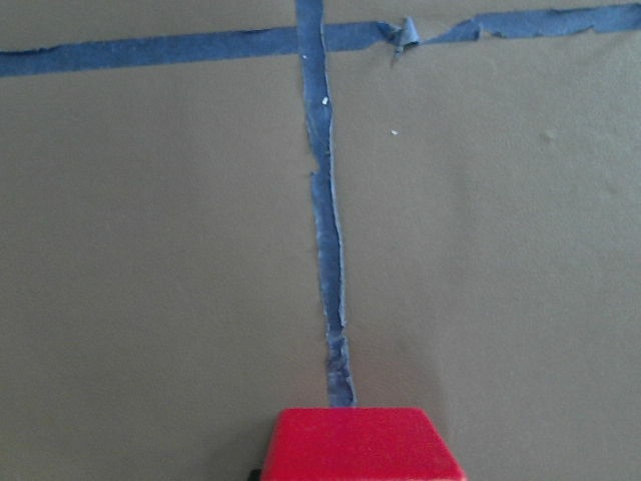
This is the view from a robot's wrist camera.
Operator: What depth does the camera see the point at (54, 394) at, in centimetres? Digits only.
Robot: 15.7
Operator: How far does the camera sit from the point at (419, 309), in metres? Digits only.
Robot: 0.162
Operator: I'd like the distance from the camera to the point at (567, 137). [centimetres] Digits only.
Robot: 16.6
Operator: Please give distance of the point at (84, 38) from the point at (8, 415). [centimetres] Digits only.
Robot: 13.3
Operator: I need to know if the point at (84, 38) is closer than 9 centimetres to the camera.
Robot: No.
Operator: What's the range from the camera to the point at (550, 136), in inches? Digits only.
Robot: 6.5
